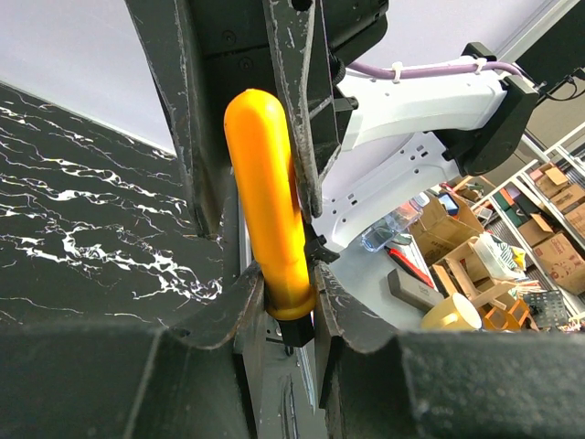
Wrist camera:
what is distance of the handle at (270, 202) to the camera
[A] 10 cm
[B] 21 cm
[A] 10 cm
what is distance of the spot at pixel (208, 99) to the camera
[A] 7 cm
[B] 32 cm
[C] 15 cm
[C] 15 cm
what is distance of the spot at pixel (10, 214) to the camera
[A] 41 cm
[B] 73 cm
[A] 41 cm
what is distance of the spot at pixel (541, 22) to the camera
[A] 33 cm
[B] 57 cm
[B] 57 cm
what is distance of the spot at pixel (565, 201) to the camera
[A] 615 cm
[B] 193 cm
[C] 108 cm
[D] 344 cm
[D] 344 cm
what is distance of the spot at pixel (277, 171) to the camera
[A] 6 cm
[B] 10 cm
[B] 10 cm
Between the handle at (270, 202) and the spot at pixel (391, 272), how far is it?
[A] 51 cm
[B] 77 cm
[B] 77 cm
